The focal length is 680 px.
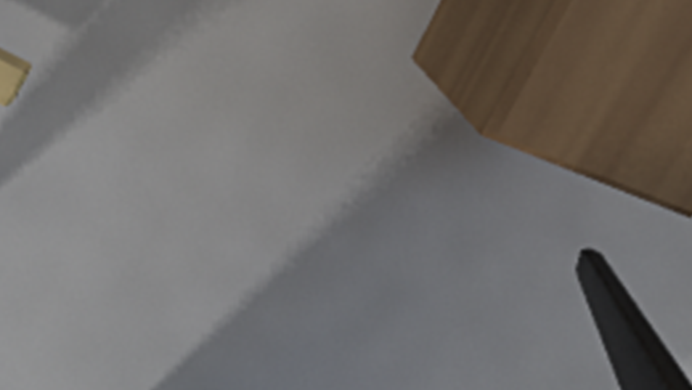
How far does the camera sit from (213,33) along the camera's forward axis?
0.108 metres

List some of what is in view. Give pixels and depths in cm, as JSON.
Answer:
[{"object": "block", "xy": [619, 30], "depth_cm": 8.2}]

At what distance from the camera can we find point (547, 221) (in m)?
0.139

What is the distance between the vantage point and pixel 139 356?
0.137 meters

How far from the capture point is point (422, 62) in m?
0.110

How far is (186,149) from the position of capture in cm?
11.7

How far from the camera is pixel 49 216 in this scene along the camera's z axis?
0.390 ft

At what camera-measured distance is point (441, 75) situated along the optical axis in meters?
0.102

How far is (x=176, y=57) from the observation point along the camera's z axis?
109mm
